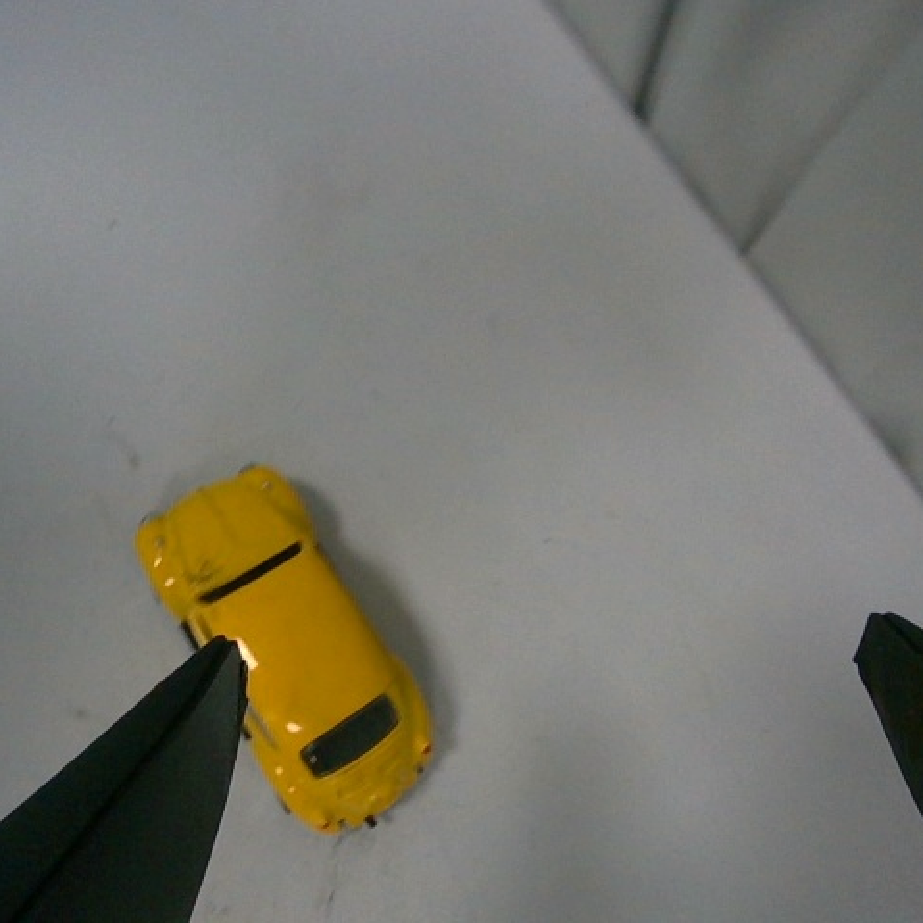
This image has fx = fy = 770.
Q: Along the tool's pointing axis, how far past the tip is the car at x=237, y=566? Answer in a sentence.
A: Only counting the approach direction, the car at x=237, y=566 is forward of the fingertip plane by 108 mm.
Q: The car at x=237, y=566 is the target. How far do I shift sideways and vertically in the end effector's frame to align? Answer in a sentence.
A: The in-plane displacement from the gripper axis to the car at x=237, y=566 amounts to 74 mm to the left and 69 mm down.
